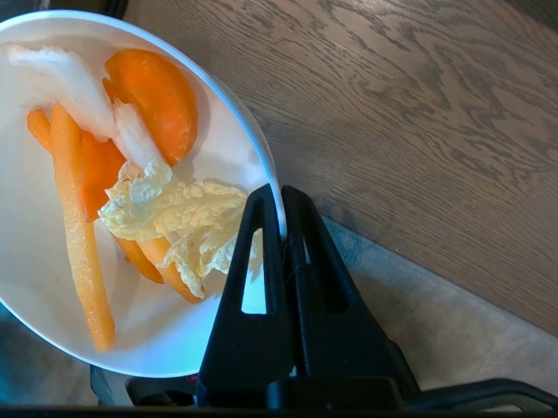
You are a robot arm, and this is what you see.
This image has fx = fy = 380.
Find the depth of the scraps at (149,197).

roughly 10 centimetres

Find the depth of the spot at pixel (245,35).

roughly 58 centimetres

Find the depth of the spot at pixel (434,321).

roughly 82 centimetres

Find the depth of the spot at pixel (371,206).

roughly 70 centimetres

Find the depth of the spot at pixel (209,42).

roughly 58 centimetres

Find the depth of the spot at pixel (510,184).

roughly 68 centimetres

